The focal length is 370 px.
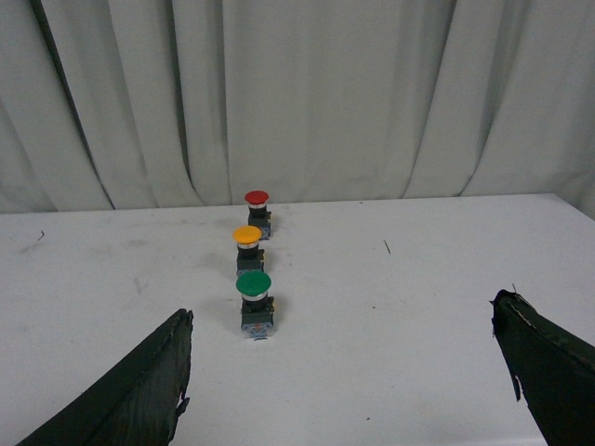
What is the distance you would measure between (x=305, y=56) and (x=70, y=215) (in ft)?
1.73

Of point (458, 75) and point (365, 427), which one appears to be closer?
point (365, 427)

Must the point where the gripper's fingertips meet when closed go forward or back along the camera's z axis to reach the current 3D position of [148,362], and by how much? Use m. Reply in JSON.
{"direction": "back", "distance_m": 0.024}

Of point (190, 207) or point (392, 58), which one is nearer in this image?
point (392, 58)

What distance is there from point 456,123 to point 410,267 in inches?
10.78

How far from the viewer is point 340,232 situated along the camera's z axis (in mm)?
633

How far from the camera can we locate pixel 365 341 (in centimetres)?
42.7

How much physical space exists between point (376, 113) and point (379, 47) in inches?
4.02

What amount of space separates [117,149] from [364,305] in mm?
488

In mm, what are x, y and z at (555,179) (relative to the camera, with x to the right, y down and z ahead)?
(504, -94, 719)

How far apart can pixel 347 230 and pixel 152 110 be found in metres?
0.37

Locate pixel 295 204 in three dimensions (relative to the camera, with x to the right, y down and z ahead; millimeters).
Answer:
(-6, -44, 723)

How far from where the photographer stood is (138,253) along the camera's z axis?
0.59 meters

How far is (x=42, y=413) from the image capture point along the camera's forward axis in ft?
1.17

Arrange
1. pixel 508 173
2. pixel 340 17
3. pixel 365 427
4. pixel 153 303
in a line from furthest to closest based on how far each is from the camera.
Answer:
pixel 508 173 → pixel 340 17 → pixel 153 303 → pixel 365 427

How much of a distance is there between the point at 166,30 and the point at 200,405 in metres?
0.50

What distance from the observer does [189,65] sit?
55.4 centimetres

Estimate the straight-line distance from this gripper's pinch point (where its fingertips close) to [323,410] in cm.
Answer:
29.8

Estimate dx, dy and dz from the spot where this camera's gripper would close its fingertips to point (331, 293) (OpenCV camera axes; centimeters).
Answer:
(3.7, 6.6, 39.9)

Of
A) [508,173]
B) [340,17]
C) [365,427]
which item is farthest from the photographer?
[508,173]

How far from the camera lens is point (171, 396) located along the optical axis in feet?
0.28

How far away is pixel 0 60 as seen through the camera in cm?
53.9

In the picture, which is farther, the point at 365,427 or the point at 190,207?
the point at 190,207

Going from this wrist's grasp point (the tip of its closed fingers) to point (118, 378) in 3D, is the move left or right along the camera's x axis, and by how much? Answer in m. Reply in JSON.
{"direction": "left", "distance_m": 0.043}

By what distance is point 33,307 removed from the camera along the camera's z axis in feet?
1.60

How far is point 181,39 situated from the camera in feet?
1.75

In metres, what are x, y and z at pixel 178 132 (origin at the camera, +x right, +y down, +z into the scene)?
(-0.202, -0.161, 0.625)
